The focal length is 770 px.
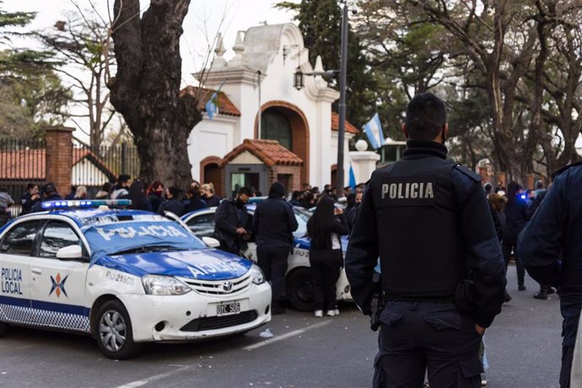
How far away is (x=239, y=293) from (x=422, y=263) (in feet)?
15.3

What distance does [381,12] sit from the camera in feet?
92.6

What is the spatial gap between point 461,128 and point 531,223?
1939 inches

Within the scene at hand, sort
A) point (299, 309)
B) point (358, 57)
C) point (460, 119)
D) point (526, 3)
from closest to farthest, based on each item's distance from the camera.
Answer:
point (299, 309) < point (526, 3) < point (358, 57) < point (460, 119)

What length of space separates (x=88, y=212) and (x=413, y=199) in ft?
19.5

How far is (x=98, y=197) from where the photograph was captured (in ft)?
46.9

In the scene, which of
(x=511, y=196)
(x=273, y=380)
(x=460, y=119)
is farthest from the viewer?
(x=460, y=119)

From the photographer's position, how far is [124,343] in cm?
771

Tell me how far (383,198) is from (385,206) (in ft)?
0.13

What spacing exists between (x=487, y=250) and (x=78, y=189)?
12111 millimetres

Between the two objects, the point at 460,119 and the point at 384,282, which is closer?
the point at 384,282

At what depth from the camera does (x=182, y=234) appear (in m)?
9.20

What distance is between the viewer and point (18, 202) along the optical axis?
24312 millimetres

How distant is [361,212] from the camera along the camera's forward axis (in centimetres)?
400

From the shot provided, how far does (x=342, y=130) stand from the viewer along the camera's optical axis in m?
20.3

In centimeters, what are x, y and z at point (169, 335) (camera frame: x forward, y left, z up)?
(761, 119, -139)

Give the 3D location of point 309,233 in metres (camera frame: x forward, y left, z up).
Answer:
(10.15, -0.25, -0.51)

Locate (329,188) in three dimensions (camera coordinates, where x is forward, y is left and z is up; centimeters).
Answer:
(2047, -102, 15)

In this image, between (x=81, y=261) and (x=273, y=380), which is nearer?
(x=273, y=380)

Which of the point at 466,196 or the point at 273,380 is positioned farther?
the point at 273,380

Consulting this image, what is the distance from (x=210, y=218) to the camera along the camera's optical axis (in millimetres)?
11969

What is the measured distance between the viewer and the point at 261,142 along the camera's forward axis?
2312cm

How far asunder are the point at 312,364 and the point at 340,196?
524 inches
